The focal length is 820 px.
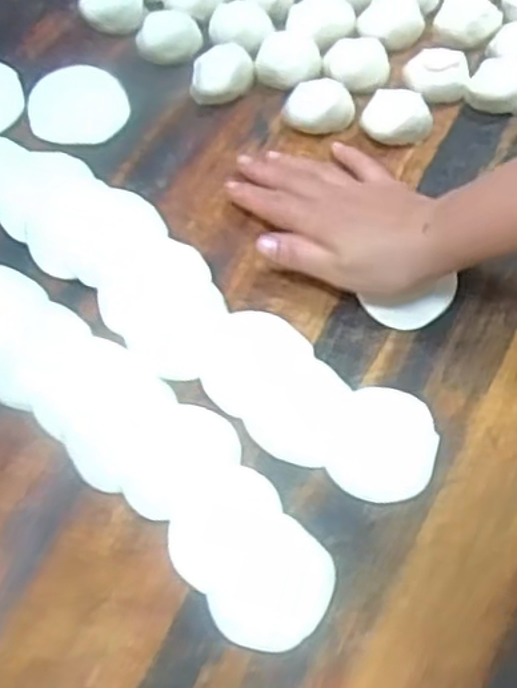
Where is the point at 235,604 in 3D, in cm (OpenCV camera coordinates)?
(-1.3, 14.5, 46.4)

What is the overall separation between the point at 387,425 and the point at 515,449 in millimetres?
78

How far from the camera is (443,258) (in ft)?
1.51

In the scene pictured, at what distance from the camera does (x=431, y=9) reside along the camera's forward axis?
0.61 meters

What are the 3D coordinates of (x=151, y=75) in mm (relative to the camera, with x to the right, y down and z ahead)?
(-81, -203, 609)

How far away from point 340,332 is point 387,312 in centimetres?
3.3

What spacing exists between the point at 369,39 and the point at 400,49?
0.098 ft

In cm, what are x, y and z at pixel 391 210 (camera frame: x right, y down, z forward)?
(8.2, -8.2, 49.5)

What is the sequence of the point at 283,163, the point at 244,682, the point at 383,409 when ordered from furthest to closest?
the point at 283,163
the point at 383,409
the point at 244,682

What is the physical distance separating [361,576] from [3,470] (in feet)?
0.73

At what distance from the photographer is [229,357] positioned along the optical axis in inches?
20.28

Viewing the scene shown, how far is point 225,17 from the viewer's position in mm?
595

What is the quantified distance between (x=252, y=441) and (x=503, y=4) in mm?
378

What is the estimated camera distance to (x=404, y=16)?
1.935 ft

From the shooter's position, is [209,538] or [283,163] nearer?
[209,538]

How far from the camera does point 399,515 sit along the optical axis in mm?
479

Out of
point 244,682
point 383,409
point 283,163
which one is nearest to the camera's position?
point 244,682

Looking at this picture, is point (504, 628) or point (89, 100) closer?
point (504, 628)

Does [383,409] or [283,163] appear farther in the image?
[283,163]

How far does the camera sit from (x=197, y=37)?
1.987 ft

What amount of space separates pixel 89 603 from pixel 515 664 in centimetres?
23.8

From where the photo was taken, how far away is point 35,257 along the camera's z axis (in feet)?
1.82

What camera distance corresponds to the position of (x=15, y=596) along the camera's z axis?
0.48 m
